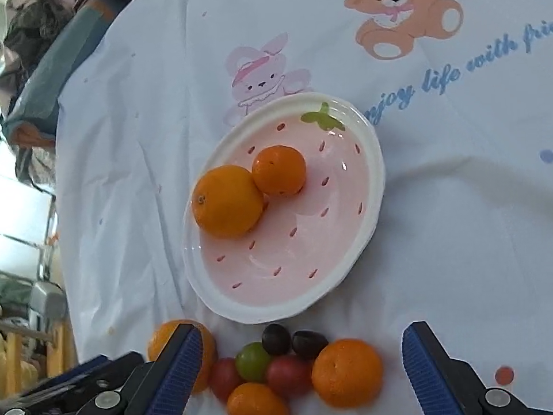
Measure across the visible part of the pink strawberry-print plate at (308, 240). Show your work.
Actual size: about 19.3 cm
Edge pixels: (211, 309), (354, 107)
Size in pixels = sqrt((354 - 211)^2 + (309 - 107)^2) = 247 px
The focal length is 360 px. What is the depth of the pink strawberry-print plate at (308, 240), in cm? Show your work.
Distance = focal length * actual size / size in pixels = 360 * 19.3 / 247 = 28.1 cm
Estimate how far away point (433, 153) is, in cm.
22.6
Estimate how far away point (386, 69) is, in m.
0.27
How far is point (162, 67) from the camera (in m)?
0.48
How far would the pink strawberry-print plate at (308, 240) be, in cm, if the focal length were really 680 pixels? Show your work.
Distance = focal length * actual size / size in pixels = 680 * 19.3 / 247 = 53.1 cm
